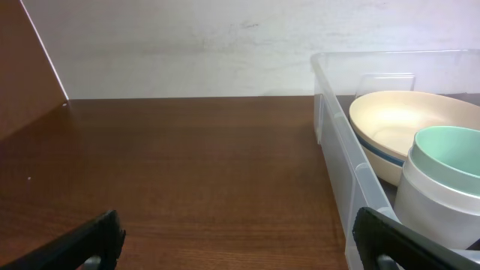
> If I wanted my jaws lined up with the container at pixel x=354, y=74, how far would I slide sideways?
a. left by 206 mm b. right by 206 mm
b
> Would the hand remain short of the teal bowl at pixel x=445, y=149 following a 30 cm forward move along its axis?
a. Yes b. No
b
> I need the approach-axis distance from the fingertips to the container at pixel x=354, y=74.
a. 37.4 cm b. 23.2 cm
a
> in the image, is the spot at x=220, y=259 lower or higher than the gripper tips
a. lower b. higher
a
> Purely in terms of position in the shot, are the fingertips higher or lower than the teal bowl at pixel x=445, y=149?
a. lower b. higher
a
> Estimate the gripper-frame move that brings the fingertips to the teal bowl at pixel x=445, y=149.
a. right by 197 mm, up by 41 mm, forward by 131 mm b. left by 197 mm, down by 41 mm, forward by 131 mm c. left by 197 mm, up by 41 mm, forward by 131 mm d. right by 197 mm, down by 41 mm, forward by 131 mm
d
